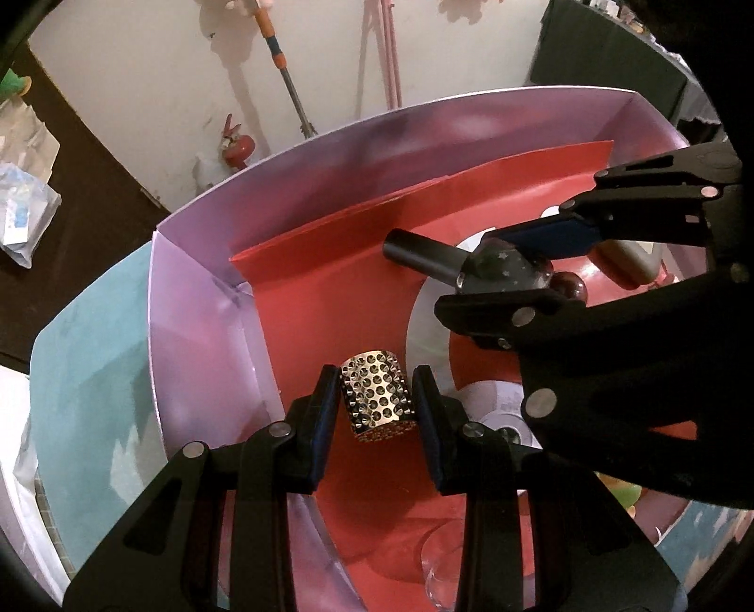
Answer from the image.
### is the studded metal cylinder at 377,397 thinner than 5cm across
Yep

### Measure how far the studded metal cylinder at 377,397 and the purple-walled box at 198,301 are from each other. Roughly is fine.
Approximately 9cm

